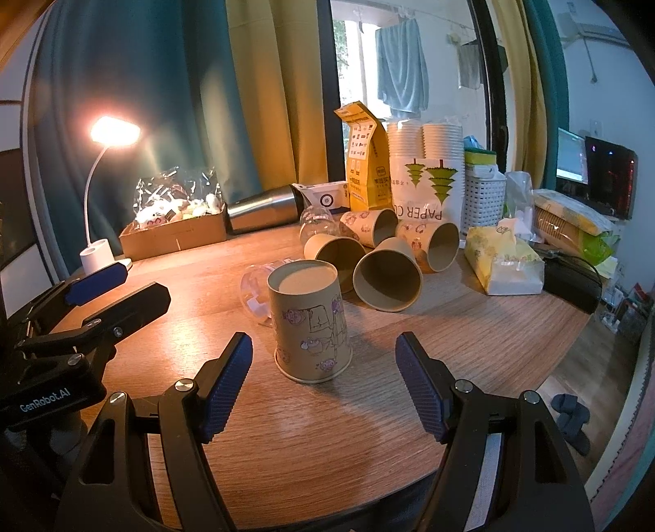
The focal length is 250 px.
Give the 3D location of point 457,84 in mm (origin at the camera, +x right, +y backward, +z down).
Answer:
(1072, -1396, -1474)

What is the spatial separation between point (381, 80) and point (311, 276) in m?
1.758

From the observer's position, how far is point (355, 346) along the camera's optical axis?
23.2cm

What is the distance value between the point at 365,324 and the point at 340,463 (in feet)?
0.490

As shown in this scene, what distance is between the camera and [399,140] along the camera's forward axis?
0.394 metres

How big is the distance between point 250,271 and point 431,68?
1.857 metres

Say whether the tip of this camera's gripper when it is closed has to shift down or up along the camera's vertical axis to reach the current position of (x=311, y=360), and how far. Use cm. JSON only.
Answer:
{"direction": "down", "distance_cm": 3.5}

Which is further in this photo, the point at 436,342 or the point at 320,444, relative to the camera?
the point at 436,342

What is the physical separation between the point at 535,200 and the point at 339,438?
0.514m

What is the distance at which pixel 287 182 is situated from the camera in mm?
575

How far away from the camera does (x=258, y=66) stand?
391 millimetres

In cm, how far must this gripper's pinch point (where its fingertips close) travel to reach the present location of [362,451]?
9.1

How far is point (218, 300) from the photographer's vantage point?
315 mm

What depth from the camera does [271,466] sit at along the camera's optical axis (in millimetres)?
129

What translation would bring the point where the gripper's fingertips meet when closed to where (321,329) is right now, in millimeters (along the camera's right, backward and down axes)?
(-3, -49, 7)

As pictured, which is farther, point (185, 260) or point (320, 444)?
point (185, 260)

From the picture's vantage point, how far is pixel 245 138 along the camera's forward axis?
47.5 cm

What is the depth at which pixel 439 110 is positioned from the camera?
1377 mm

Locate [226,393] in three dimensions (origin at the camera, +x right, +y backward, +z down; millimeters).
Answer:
(-37, -82, 47)

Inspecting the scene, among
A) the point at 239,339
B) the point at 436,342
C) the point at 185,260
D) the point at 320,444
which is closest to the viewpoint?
the point at 239,339

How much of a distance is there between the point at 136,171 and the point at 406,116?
1.542m

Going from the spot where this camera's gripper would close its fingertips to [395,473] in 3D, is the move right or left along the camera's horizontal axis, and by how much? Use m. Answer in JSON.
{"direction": "right", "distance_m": 0.045}

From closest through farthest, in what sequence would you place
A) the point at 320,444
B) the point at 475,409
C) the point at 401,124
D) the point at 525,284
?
the point at 475,409
the point at 320,444
the point at 525,284
the point at 401,124

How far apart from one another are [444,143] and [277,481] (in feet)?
1.533

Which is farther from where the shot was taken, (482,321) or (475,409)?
(482,321)

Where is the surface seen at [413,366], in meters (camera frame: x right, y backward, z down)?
(0.037, -0.094, 0.040)

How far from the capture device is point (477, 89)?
1.286 metres
